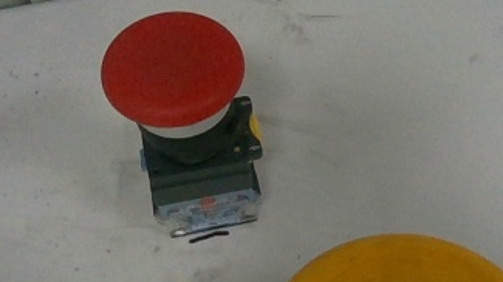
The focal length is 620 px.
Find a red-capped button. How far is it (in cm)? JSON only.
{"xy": [174, 67], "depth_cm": 16.5}
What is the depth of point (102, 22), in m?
0.269
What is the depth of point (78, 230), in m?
0.223
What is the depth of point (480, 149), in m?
0.242
